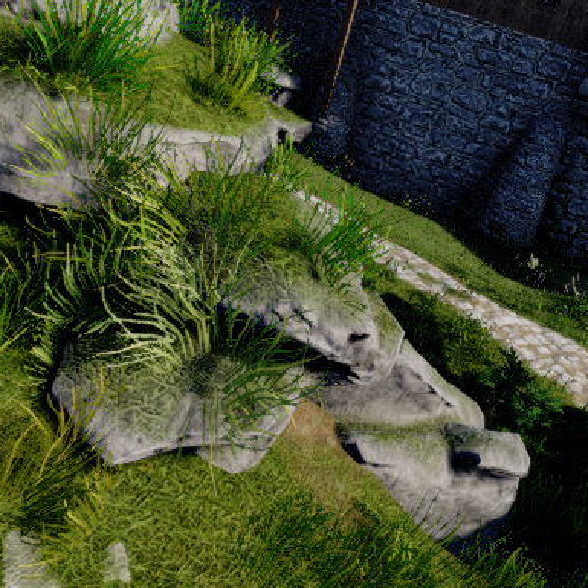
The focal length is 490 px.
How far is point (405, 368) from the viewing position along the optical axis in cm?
464

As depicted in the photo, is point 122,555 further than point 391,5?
No

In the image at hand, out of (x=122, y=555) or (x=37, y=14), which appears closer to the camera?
(x=122, y=555)

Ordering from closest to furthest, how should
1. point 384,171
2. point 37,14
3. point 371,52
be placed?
point 37,14 < point 371,52 < point 384,171

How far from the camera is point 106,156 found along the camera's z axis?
11.6 ft

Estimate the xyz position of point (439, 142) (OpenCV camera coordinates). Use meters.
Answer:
(6.11, -6.39, 19.33)

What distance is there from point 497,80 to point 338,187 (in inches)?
292

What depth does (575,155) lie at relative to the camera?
17.7 m

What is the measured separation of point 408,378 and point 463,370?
16.8 ft

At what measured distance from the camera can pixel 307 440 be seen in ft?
14.0

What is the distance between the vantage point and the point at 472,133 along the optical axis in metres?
18.6

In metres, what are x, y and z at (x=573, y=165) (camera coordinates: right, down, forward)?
(11.03, -5.08, 17.90)

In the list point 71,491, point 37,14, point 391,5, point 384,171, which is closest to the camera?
point 71,491

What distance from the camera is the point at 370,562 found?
11.1 ft

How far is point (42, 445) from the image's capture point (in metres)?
2.85

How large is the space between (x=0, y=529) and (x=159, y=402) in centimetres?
89

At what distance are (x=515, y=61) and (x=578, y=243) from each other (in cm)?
796

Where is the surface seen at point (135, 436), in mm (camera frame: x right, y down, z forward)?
(-882, 766, 3007)

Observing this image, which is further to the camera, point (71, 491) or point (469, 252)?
point (469, 252)

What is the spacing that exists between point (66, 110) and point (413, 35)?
698 inches

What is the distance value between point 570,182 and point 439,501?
17.7 meters

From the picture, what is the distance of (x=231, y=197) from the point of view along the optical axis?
3321 millimetres

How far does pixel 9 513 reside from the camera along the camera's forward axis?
105 inches
